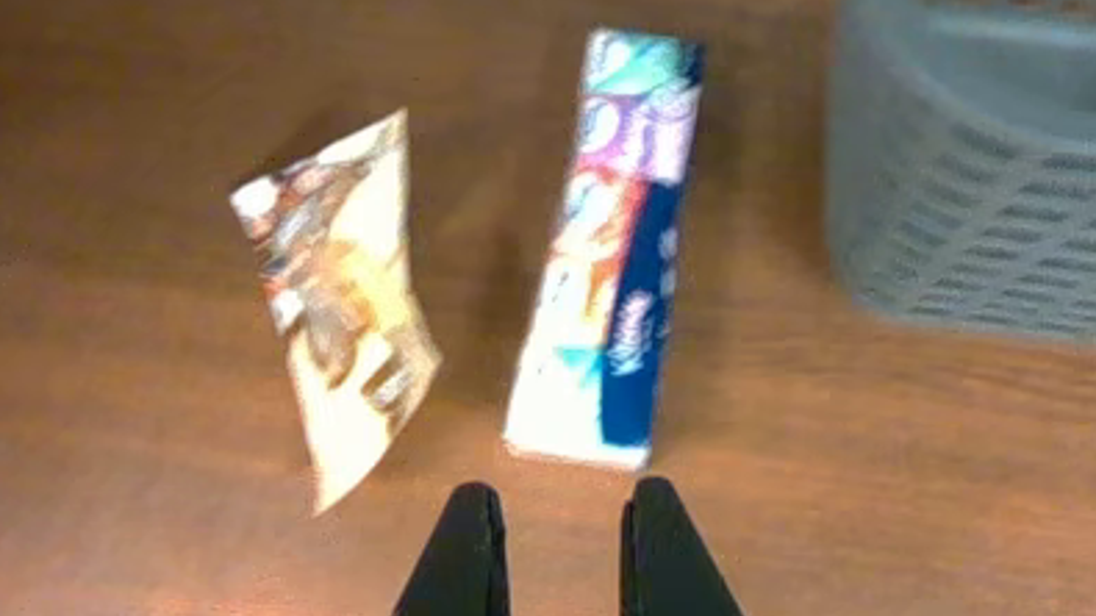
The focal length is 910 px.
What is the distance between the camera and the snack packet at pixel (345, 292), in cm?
49.6 cm
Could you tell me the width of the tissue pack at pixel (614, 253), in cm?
7.0 cm
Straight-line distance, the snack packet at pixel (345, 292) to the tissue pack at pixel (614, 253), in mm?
150 mm
